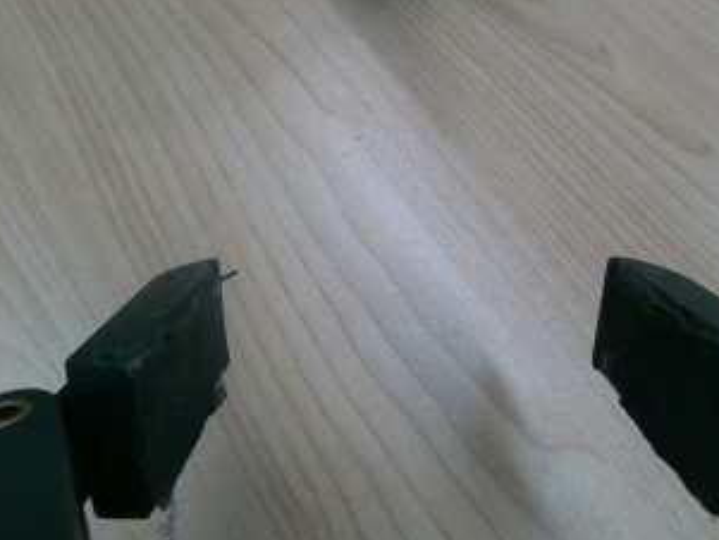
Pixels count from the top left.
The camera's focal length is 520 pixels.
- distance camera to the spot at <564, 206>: 167 mm.
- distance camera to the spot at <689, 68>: 183 mm.
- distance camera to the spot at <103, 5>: 205 mm.
